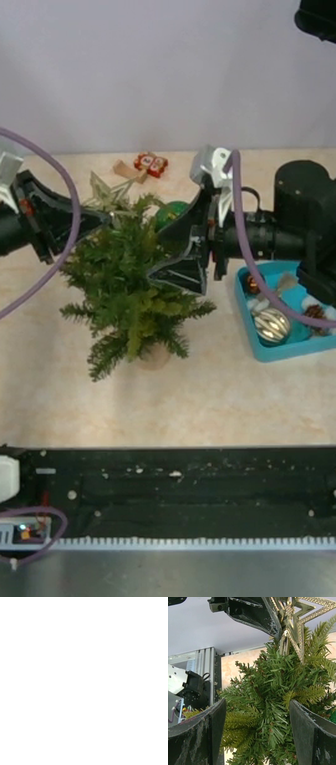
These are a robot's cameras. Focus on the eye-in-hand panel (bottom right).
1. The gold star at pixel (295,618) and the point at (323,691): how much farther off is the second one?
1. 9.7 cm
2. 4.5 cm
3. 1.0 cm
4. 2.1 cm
4
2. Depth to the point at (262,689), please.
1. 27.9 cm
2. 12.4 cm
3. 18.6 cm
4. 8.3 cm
3
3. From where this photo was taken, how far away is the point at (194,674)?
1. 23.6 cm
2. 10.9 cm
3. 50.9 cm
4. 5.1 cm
3
